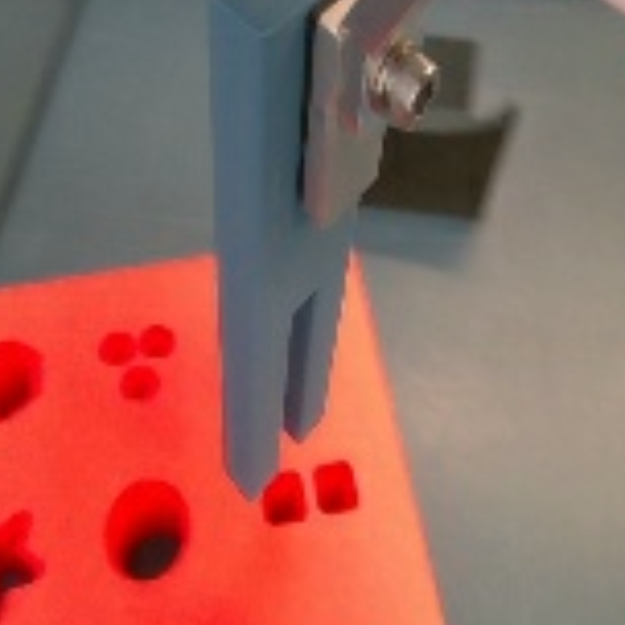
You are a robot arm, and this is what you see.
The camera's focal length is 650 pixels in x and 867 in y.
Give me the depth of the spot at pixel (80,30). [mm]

Roughly 508 millimetres from the viewpoint.

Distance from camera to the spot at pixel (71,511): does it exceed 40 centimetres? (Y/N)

N.

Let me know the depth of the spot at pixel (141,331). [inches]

Depth: 13.0 inches.

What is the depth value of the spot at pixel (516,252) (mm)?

Roughly 446 millimetres from the viewpoint.

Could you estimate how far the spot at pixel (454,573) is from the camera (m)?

I'd estimate 0.344 metres.

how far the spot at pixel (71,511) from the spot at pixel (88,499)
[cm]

approx 0.8 centimetres

